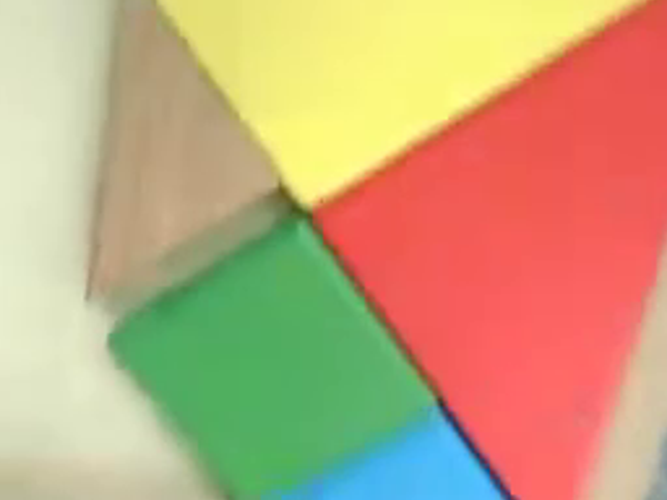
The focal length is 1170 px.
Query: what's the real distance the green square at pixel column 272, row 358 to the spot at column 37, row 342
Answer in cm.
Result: About 3.6 cm
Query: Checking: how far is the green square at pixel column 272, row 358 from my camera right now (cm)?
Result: About 16.8 cm
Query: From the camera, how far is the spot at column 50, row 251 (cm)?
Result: About 17.2 cm
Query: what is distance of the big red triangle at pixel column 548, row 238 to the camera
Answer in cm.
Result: About 16.0 cm
